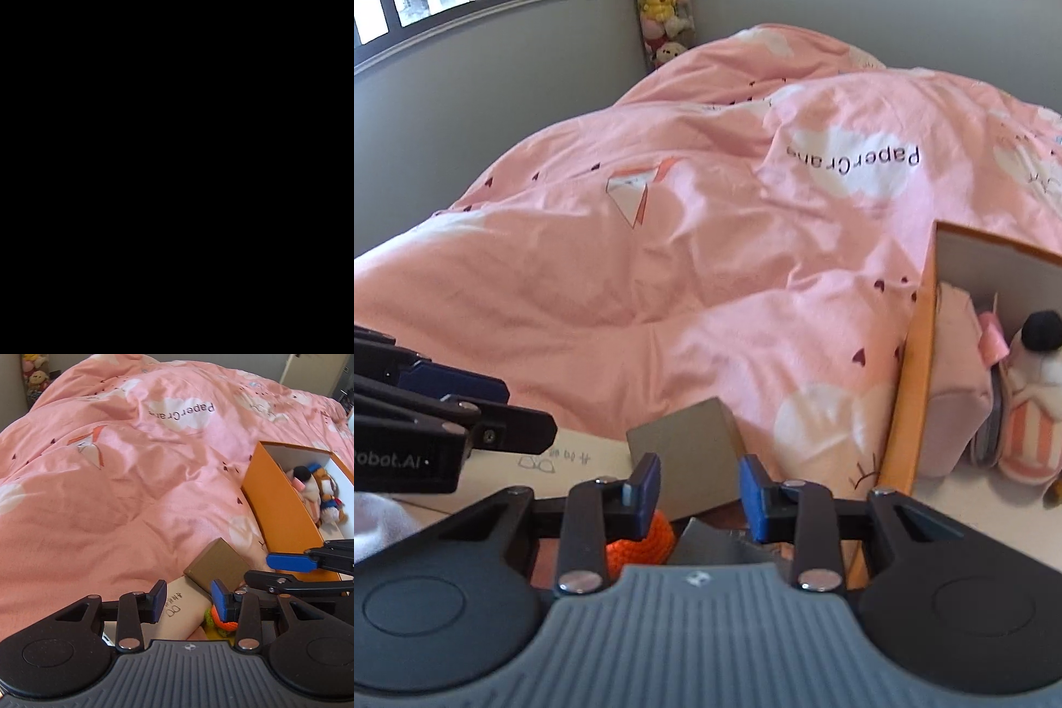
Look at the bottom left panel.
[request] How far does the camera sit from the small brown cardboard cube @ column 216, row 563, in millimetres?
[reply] About 237 mm.
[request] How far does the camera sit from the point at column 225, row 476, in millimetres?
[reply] About 361 mm.
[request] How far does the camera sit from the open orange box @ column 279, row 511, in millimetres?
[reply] About 275 mm.
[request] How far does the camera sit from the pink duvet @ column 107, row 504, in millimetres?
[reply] About 277 mm.
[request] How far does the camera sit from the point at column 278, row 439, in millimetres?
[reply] About 475 mm.
